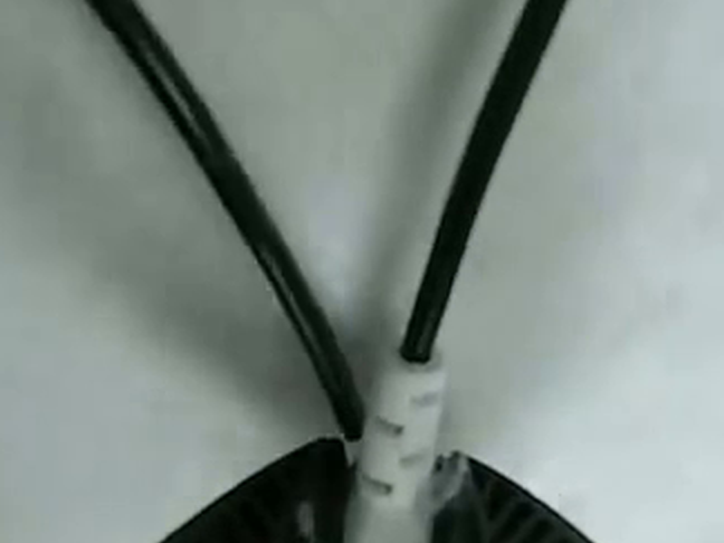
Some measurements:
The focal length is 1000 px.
Please determine how far apart point 541,231 and point 383,517 are. (Unit: centimetres) A rough figure will do. Reply in plain English.
Measured in 3D, the distance from point 541,231 to point 383,517 is 4 centimeters.
Work out how far point 159,488 is from the camera's viewpoint. (Unit: centimetres) A rough figure will do. Reply in plain English.
Point 159,488 appears at a camera distance of 13 centimeters.
Camera-to-point 501,383 range, in centimetres? A rough figure will do. Reply in plain English.
The distance between the lens and point 501,383 is 12 centimeters.
i need the depth for point 74,108
(Unit: centimetres) A rough figure will do. Reply in plain English.
The depth of point 74,108 is 11 centimeters.
